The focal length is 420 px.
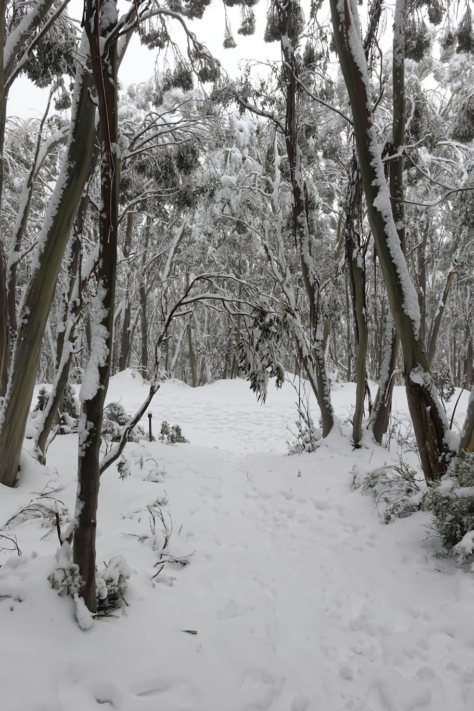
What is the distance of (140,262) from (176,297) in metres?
4.02

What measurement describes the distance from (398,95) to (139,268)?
11.5 metres

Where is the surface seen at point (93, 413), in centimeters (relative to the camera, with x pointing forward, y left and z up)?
(167, 57, -23)

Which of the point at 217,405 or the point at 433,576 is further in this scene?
the point at 217,405

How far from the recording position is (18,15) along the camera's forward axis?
448 cm

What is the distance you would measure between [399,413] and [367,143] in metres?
6.55

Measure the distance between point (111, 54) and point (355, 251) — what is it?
3.51m

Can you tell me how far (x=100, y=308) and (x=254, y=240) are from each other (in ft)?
35.8

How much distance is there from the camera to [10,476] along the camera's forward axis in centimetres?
342

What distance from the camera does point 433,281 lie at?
14798mm

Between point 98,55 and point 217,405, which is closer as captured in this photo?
point 98,55

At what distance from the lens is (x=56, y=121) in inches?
279

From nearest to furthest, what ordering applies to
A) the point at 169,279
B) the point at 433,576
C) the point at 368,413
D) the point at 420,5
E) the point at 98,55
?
the point at 98,55 < the point at 433,576 < the point at 420,5 < the point at 368,413 < the point at 169,279

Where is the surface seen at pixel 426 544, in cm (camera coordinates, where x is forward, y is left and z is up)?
(275, -123, -122)

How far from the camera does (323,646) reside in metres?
2.01

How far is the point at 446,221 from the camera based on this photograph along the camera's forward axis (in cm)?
1042

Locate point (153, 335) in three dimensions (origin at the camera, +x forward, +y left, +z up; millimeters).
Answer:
(21744, 4355, 1057)

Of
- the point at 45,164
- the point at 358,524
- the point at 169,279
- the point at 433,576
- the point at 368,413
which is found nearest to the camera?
the point at 433,576

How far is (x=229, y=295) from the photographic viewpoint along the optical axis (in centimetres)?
224

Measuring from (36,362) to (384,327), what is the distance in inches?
157

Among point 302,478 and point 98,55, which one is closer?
point 98,55

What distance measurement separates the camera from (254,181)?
296 inches

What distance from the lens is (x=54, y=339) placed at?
17.5m
